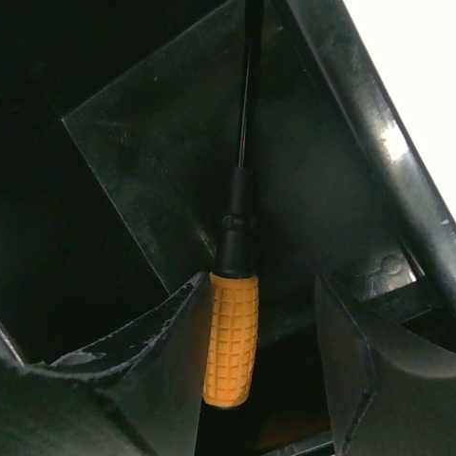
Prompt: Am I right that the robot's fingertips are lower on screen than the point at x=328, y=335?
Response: Nope.

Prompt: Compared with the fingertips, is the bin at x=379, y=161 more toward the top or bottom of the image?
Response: Top.

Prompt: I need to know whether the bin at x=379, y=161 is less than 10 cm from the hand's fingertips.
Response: Yep.

